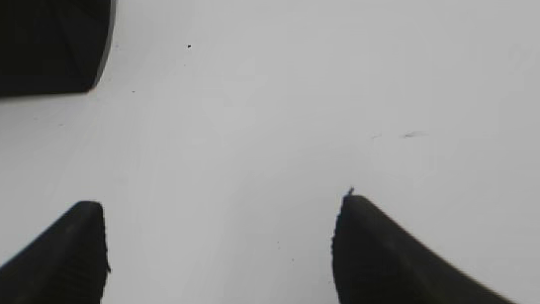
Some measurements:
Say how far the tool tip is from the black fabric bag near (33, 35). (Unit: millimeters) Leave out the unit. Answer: 315
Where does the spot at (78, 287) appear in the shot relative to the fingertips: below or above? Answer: below
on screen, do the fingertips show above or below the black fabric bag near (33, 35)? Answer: below
